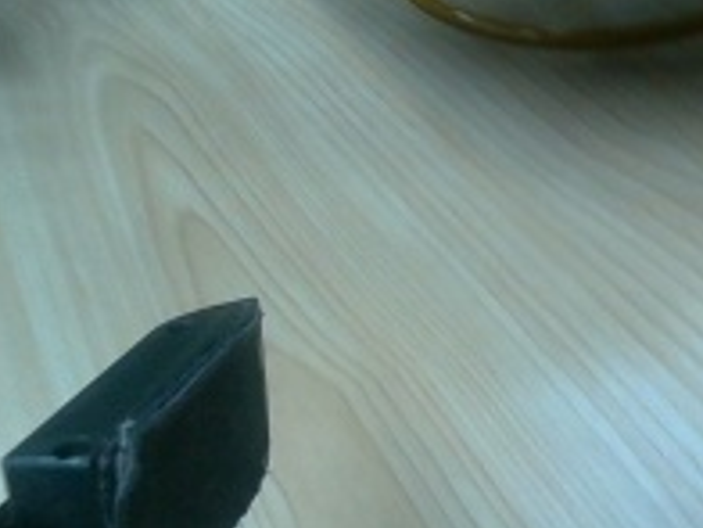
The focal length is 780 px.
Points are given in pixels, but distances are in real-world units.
the spot at pixel 73,62 distance from the spot at pixel 5,116:
35 millimetres.
the spot at pixel 460,307 range from camera:
190 millimetres.
estimated 3D distance, the spot at pixel 496,246 to the spot at pixel 367,414:
60 millimetres.
direct distance the spot at pixel 414,357–the spot at pixel 460,307:
19 millimetres.
farther target (the spot at pixel 367,414, the spot at pixel 5,116):
The spot at pixel 5,116.
